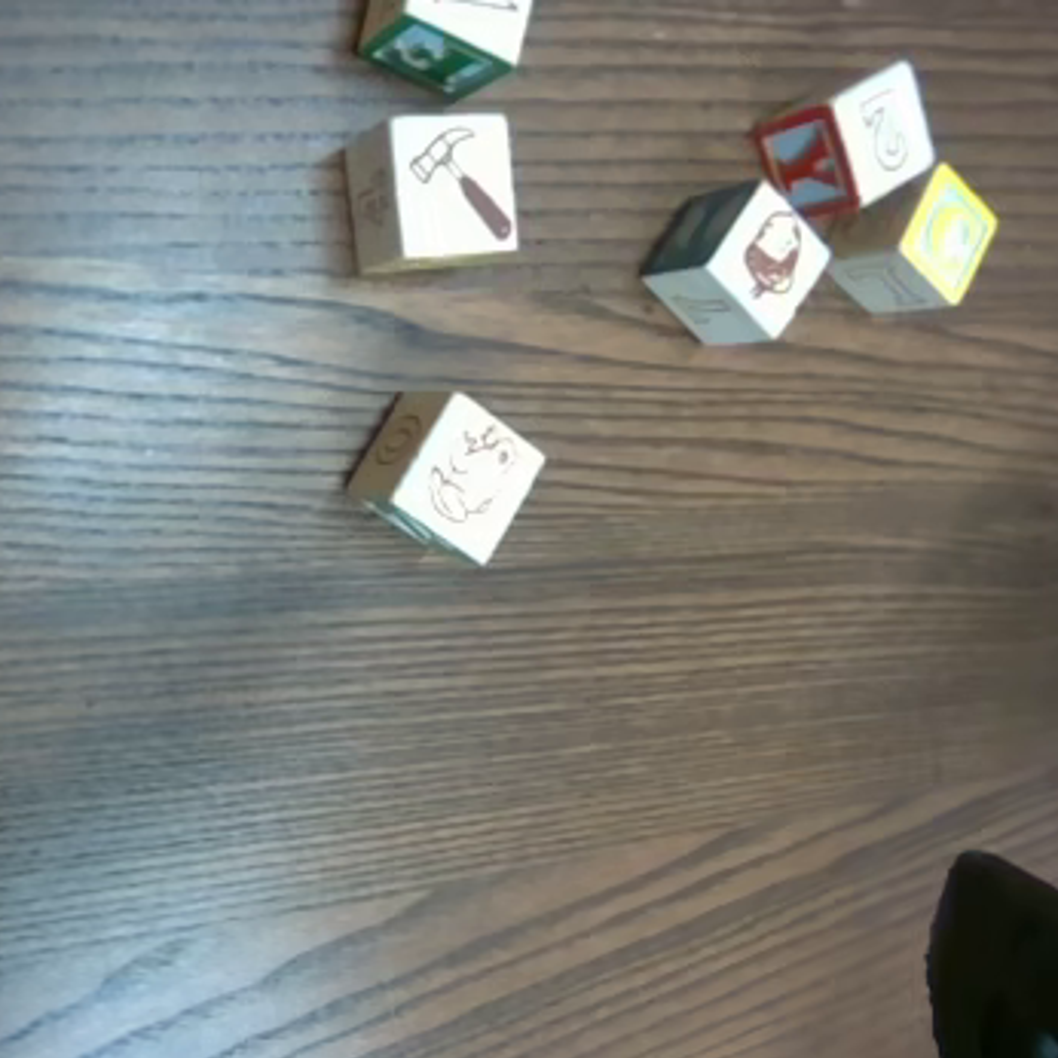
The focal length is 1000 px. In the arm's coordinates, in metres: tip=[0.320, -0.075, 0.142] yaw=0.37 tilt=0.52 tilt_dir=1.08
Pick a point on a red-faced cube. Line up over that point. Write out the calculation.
Red-faced cube: pixel (845, 148)
Where the gripper would land: (135, 617)
Offset right in the picture: about 0.180 m
Offset up in the picture: about 0.119 m
Picture right, in the arm's axes = (cos(yaw), sin(yaw)) = (cos(0.37), sin(0.37)) = (0.932, 0.362)
Picture up, in the arm's axes = (-sin(yaw), cos(yaw)) = (-0.362, 0.932)
Move = offset right * picture right + offset up * picture up = 0.180 * (0.932, 0.362) + 0.119 * (-0.362, 0.932) = (0.125, 0.176) m
Target = tip + move = (0.320, -0.075) + (0.125, 0.176) = (0.445, 0.101) m
Distance to move = sqrt(0.125^2 + 0.176^2) = 0.216 m
Lined up already (within 0.02 m)? 0.216 >= 0.02, so no
